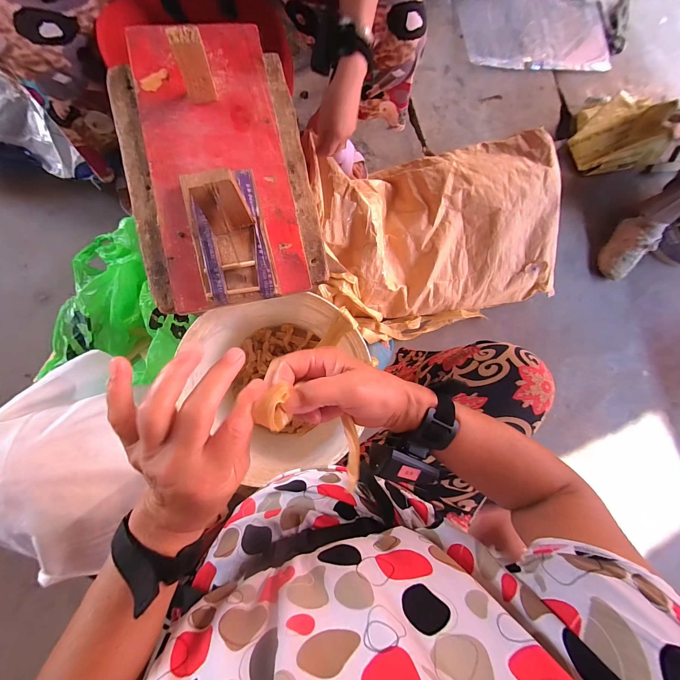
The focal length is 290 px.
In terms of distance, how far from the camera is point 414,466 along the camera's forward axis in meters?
0.29

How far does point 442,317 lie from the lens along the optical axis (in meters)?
0.86

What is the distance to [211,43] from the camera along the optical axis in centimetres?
38.8

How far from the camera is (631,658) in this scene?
17.6cm

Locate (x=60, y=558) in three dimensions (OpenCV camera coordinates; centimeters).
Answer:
(-29.9, 23.4, 31.5)

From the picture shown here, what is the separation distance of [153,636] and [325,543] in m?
0.16

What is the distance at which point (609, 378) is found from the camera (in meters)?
0.94

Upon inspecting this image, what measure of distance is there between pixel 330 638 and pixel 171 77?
2.024ft

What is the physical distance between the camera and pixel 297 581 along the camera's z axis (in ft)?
0.86

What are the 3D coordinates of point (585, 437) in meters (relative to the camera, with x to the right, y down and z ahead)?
(0.767, 0.304, 0.916)

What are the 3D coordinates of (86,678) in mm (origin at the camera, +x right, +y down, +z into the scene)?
(-186, 248, 215)

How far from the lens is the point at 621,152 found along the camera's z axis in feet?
2.83

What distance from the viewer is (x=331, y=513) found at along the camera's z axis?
352 millimetres

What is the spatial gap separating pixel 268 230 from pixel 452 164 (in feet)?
1.94

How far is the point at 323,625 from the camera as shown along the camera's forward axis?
0.23 m

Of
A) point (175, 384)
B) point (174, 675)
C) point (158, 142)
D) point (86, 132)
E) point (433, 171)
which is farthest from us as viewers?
point (433, 171)

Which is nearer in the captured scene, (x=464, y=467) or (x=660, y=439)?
(x=464, y=467)

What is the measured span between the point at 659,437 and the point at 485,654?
119.1cm

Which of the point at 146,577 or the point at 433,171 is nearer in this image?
the point at 146,577

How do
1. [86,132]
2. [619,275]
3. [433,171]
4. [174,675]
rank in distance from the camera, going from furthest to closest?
[619,275], [433,171], [86,132], [174,675]

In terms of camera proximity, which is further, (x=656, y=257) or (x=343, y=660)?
(x=656, y=257)

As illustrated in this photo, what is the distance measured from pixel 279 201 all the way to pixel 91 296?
1.665ft

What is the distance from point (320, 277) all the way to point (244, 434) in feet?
0.80
